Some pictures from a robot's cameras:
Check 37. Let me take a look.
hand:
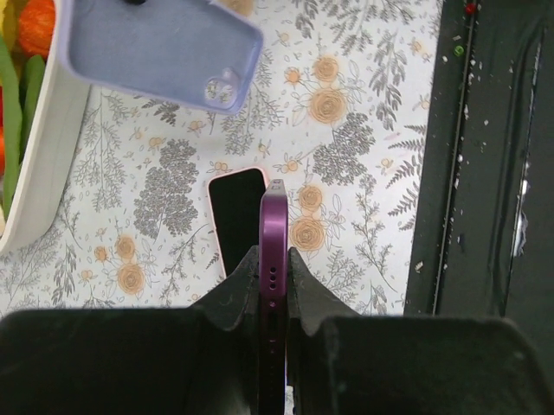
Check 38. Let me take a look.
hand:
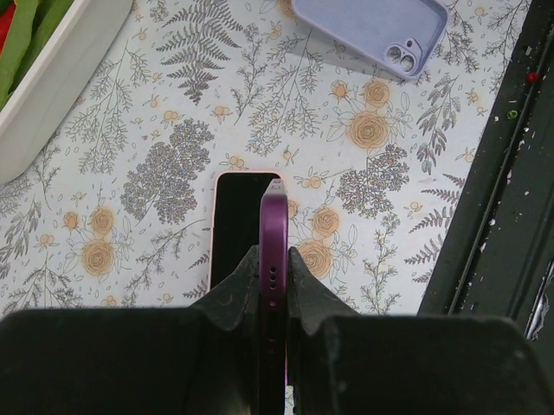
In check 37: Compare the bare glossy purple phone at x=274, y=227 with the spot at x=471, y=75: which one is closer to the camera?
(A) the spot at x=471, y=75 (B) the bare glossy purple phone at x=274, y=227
(B) the bare glossy purple phone at x=274, y=227
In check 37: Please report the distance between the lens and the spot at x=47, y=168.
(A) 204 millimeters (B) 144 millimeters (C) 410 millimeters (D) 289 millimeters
(C) 410 millimeters
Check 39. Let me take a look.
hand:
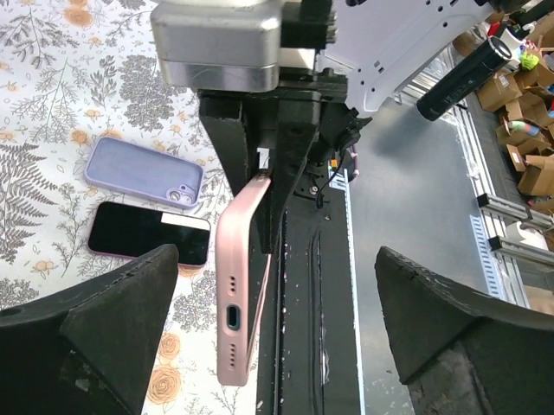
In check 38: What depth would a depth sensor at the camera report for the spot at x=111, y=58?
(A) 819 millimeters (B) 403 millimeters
(B) 403 millimeters
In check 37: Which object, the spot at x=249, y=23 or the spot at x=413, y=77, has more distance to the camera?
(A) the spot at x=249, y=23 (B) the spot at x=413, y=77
(B) the spot at x=413, y=77
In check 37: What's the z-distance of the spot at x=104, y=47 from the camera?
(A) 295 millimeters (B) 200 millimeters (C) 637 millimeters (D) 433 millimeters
(B) 200 millimeters
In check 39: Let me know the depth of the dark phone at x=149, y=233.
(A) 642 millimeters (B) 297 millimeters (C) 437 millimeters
(C) 437 millimeters
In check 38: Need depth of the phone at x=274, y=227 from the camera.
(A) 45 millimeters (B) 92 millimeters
(B) 92 millimeters
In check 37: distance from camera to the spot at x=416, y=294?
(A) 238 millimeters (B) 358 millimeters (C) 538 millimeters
(B) 358 millimeters
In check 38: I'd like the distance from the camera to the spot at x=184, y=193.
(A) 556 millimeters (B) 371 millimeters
(B) 371 millimeters
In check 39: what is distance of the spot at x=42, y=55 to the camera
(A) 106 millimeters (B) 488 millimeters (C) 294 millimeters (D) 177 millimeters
(B) 488 millimeters
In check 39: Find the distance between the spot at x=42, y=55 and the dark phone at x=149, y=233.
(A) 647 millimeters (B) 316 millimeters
(B) 316 millimeters
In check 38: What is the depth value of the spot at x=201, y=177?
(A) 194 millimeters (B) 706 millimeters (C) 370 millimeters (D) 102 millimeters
(C) 370 millimeters
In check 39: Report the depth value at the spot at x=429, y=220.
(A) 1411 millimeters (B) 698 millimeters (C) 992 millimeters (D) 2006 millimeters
(B) 698 millimeters
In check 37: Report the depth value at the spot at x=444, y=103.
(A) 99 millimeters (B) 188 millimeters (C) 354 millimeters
(C) 354 millimeters
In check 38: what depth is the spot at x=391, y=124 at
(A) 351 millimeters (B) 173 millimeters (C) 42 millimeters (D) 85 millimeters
(A) 351 millimeters
